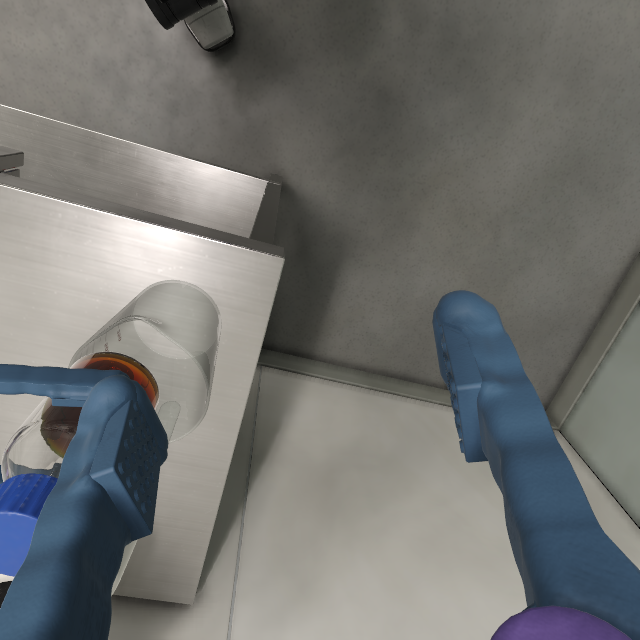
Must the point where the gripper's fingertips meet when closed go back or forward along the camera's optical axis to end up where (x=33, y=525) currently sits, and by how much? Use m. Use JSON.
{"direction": "forward", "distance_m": 0.088}

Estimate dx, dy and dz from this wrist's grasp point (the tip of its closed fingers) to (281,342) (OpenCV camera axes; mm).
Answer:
(-123, 60, 1421)

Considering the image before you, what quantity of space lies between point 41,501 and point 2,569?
0.044 meters

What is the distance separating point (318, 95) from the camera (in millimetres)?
1244

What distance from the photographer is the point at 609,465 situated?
1.420 metres

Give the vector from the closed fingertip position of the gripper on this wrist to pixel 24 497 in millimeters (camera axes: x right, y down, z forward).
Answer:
(-140, 72, 93)

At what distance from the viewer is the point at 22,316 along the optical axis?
20.17 inches

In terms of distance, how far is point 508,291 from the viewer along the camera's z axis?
4.993 ft

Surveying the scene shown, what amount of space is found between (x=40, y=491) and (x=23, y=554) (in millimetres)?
32

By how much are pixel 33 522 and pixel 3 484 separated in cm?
3.3

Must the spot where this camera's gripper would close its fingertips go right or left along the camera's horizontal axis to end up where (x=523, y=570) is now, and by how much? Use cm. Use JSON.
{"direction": "right", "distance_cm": 3.8}

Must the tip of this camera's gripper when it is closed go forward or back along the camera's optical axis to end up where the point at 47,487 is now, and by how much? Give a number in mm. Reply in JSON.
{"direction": "forward", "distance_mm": 102}

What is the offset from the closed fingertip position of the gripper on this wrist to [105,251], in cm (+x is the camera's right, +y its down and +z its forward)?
(-22.1, -9.0, 35.2)

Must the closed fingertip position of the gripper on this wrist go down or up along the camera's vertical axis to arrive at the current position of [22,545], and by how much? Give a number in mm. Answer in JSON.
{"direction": "down", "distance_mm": 96}

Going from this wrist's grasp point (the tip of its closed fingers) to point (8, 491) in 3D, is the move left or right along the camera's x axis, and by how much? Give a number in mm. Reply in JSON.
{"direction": "left", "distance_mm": 150}

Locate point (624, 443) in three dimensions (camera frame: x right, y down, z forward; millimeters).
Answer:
(924, 375, 1386)

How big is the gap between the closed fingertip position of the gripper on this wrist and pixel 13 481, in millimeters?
194

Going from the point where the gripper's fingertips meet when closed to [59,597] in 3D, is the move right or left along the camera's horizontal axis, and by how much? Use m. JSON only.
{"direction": "left", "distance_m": 0.035}

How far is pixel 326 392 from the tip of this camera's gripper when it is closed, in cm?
132.8

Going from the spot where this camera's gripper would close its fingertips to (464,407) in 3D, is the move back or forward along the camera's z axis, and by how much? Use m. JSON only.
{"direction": "back", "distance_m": 0.038}
